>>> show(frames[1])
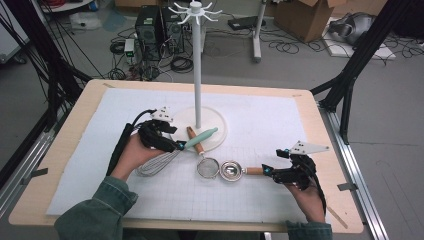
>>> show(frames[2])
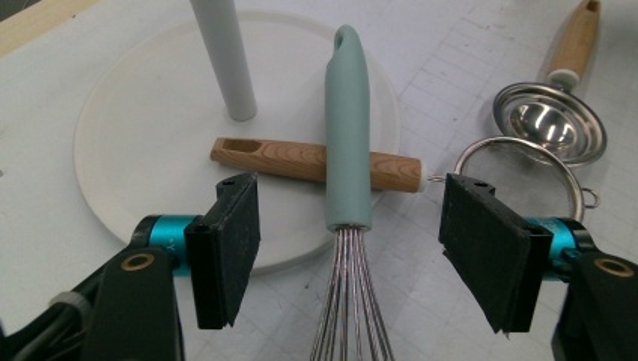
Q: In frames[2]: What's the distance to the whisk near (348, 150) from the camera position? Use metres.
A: 0.159 metres
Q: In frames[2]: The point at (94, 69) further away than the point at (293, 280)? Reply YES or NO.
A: YES
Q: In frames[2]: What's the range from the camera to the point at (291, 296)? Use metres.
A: 0.174 metres
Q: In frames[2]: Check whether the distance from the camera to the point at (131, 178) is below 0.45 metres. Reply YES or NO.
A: YES
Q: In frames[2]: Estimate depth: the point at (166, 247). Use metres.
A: 0.075 metres
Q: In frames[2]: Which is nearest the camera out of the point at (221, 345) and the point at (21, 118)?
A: The point at (221, 345)
